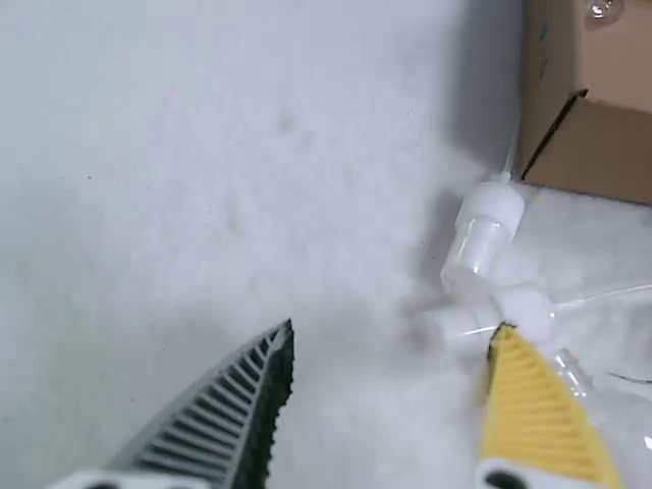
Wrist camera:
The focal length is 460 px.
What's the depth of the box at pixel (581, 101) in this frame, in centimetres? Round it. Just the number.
15

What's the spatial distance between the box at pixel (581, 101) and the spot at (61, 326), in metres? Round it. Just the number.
0.20

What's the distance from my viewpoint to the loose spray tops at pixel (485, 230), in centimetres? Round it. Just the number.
17

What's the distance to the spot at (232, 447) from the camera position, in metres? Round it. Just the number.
0.08

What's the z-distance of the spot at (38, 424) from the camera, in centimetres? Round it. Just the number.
16

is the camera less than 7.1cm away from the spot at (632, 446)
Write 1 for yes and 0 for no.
0

